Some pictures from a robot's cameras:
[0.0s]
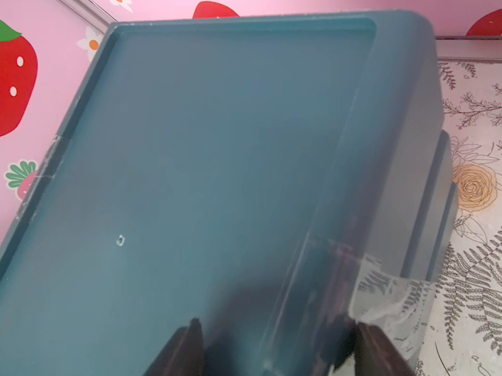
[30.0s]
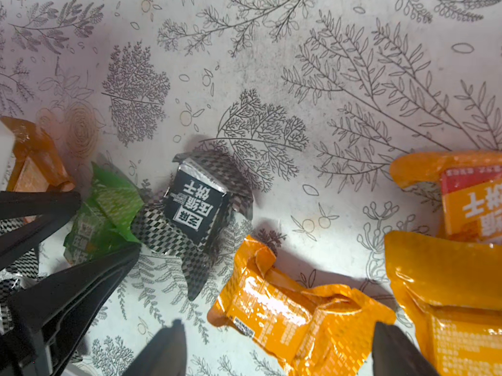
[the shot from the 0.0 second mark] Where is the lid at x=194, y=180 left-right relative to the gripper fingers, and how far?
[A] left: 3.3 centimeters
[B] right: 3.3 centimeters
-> [A] left: 3.3 centimeters
